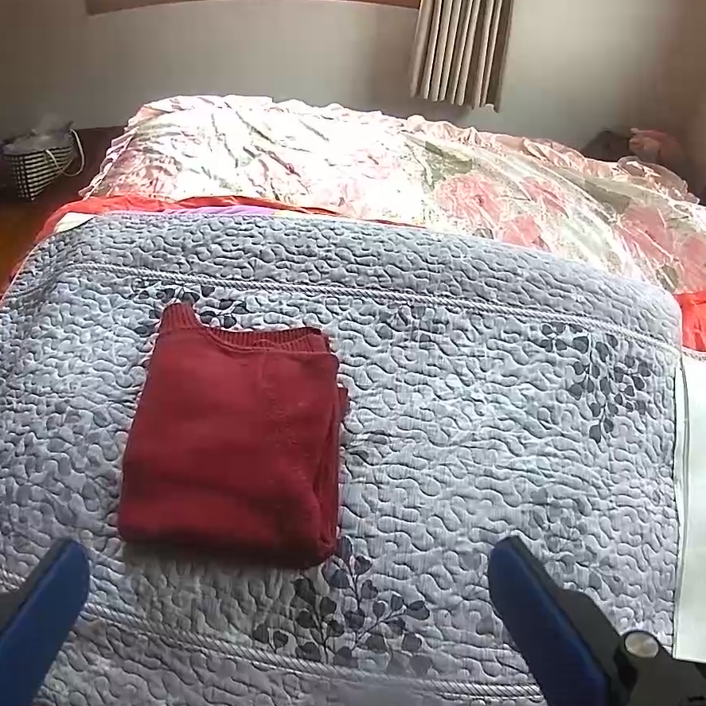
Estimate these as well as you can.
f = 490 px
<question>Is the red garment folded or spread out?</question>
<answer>The red garment is folded.</answer>
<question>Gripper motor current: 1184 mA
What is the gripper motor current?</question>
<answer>1184 mA</answer>
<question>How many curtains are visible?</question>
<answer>One curtain</answer>
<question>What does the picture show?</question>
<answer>A folded red knit garment lies on a gray quilted cover on a bed, with floral bedding behind it and two gripper fingers at the lower edges.</answer>
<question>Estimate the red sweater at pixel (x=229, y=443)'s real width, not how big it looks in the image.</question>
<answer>23.8 cm.</answer>
